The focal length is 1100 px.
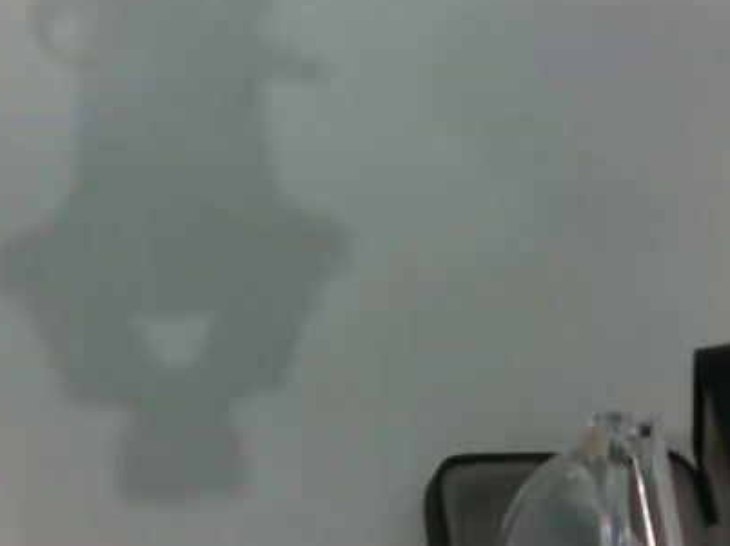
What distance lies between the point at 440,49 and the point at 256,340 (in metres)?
0.128

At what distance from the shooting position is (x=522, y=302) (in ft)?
1.058

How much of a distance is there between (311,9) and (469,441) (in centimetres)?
15.7

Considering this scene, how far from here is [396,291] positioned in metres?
0.315

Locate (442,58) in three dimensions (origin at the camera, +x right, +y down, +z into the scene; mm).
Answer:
(25, -71, 366)

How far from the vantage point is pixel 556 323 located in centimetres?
32.1

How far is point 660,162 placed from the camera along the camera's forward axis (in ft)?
1.184

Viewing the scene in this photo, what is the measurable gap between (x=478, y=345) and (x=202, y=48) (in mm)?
129

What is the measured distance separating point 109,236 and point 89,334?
0.102 ft

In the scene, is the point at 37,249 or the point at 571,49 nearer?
the point at 37,249

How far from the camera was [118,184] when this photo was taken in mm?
315

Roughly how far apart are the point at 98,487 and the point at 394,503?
7.5 centimetres

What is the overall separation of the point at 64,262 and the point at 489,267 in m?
0.122

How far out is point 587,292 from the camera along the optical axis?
32.9cm

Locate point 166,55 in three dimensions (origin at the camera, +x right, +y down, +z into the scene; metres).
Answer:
(-0.062, -0.068, 0.343)

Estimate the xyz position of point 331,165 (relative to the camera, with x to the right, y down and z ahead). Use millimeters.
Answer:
(-10, -33, 334)

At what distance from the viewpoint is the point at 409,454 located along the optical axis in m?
0.290

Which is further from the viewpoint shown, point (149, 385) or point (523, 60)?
point (523, 60)

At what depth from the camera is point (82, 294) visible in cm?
29.4

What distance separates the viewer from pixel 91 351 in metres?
0.286
